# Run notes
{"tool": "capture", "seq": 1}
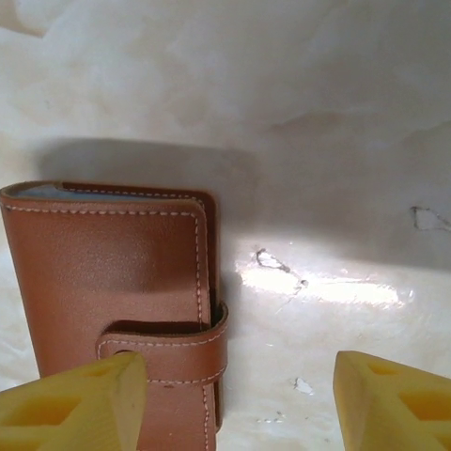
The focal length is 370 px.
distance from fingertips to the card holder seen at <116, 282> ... 4.8 cm
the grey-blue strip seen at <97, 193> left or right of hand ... left
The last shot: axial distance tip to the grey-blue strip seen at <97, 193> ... 4.6 cm
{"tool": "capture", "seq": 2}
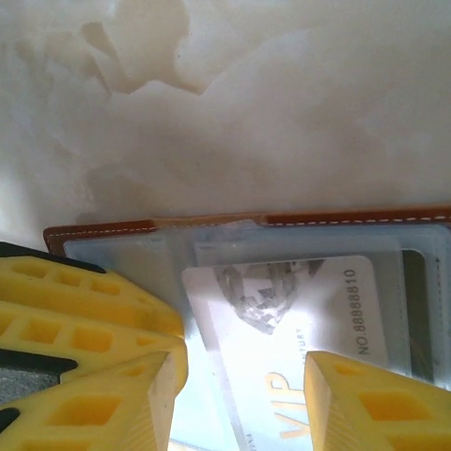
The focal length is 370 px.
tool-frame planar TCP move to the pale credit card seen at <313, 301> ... right 1.9 cm and up 1.3 cm
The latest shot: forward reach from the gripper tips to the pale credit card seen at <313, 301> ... 1.1 cm
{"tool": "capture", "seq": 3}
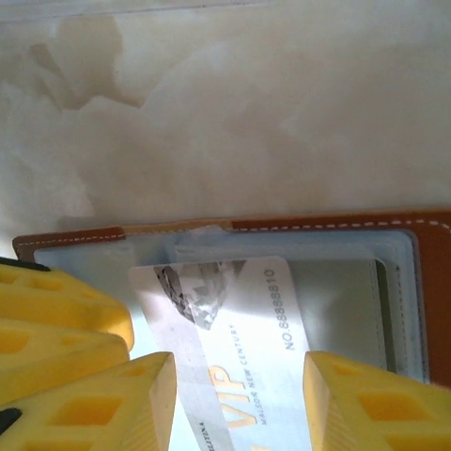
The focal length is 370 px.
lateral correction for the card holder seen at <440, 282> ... right 4.6 cm
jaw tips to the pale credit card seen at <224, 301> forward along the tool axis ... 1.8 cm
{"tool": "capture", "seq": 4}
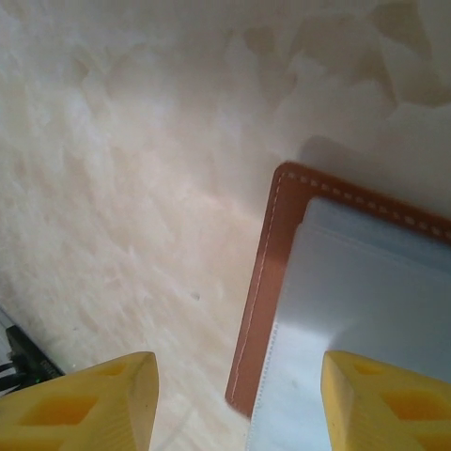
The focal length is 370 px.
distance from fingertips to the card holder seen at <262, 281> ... 3.2 cm
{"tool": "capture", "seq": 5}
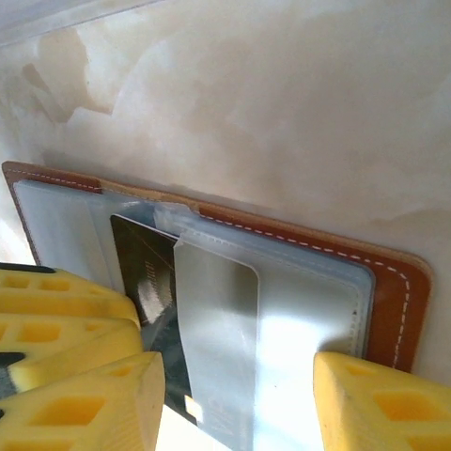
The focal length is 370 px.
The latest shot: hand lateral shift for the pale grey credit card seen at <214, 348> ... left 0.8 cm
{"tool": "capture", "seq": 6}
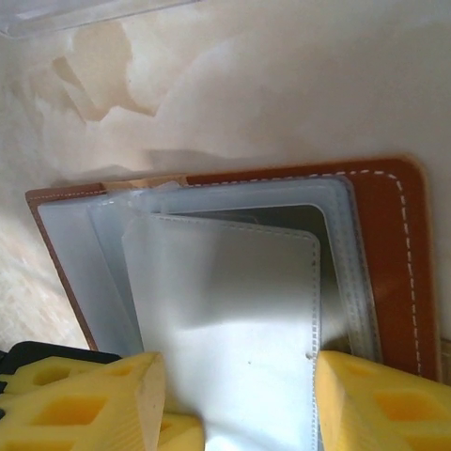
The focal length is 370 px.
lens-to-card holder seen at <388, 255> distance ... 7.4 cm
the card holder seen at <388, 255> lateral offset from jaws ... right 3.0 cm
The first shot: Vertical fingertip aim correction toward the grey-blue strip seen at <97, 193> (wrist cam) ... up
